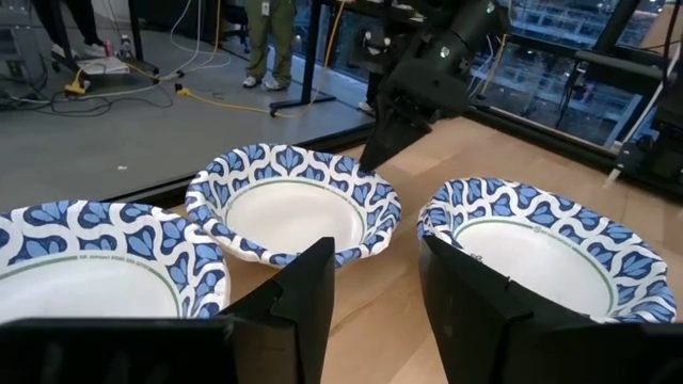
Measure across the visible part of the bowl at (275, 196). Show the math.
Actual span ≈ 16.9 cm
Opposite edges: (189, 188), (395, 227)
Span in pixels = √((395 - 189)² + (227 - 188)²) = 210 px
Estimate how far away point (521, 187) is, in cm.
33.7
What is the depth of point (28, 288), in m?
0.22
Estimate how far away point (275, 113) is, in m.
2.62
